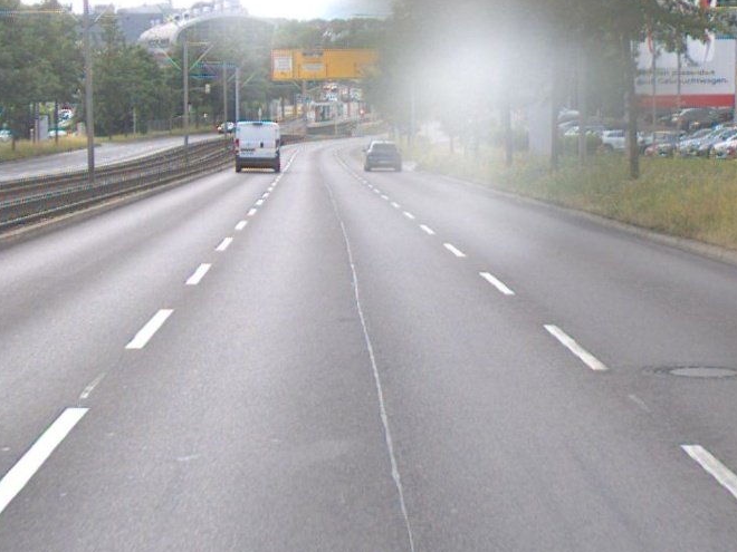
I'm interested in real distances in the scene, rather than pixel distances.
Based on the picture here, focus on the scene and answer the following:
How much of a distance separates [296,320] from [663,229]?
1370 cm

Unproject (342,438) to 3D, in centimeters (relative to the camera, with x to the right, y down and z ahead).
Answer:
(-13, 79, 935)

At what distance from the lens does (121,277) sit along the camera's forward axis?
20.1m

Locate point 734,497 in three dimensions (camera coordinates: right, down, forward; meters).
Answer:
(1.59, 0.92, 7.88)

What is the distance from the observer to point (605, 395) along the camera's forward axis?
36.3 ft

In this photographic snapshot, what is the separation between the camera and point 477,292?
18.1 metres

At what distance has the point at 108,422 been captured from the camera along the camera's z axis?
9.81m

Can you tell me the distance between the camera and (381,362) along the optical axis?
12.4 m

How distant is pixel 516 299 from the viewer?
56.7 feet

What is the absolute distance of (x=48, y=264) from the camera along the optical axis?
2193 centimetres

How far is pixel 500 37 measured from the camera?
6198 cm

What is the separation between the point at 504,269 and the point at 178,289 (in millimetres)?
4465

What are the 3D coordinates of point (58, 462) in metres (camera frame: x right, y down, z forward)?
(-1.47, 0.84, 8.67)

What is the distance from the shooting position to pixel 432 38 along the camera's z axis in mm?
74909
